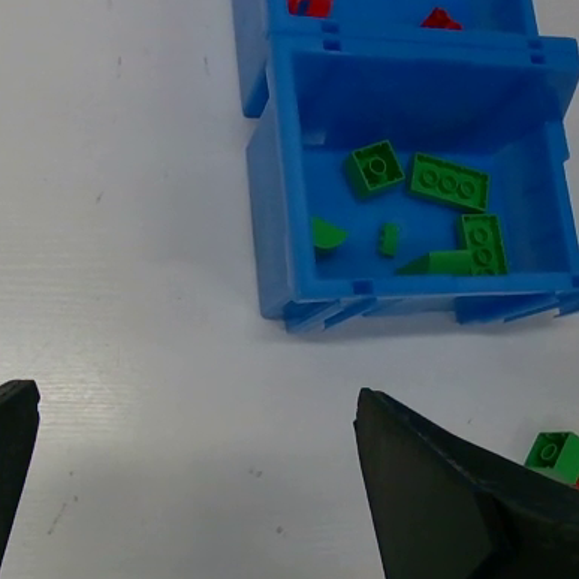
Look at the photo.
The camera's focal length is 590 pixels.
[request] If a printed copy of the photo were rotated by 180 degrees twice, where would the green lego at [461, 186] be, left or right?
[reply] right
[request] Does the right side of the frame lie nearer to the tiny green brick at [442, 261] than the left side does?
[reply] yes
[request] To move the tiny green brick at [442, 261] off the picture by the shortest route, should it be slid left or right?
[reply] right
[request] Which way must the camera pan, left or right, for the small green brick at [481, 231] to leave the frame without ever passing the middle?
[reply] left
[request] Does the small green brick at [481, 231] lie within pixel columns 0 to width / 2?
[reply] no
